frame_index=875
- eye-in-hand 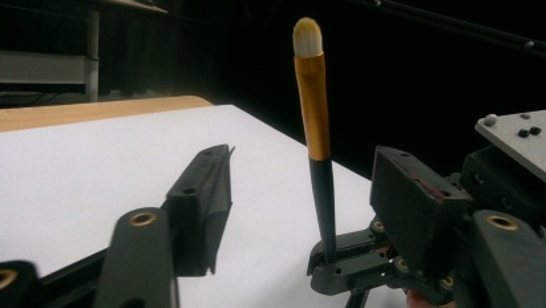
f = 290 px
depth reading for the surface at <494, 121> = 5.8 inches
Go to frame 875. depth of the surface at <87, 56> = 59.8 inches
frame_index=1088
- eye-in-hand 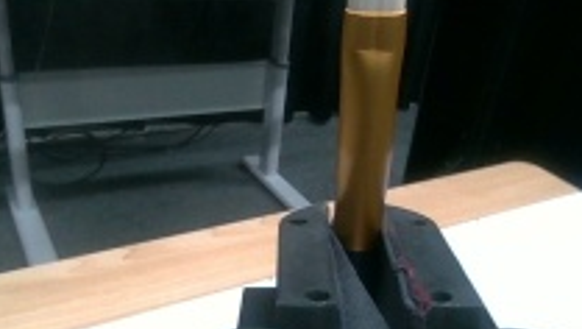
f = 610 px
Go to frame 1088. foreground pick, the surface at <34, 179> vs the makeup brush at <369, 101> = the makeup brush at <369, 101>
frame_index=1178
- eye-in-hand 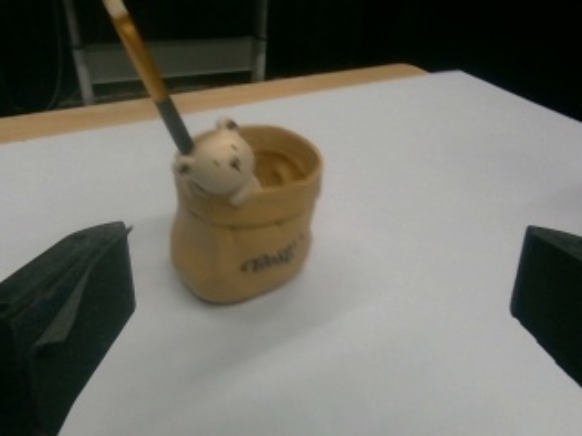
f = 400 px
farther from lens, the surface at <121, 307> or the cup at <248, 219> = the cup at <248, 219>
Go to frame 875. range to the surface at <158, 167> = 13.7 inches
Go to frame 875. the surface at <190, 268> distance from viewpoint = 2.8 inches
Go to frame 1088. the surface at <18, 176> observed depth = 61.8 inches
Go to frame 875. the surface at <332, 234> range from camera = 5.1 inches
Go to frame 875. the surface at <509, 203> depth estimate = 5.8 inches
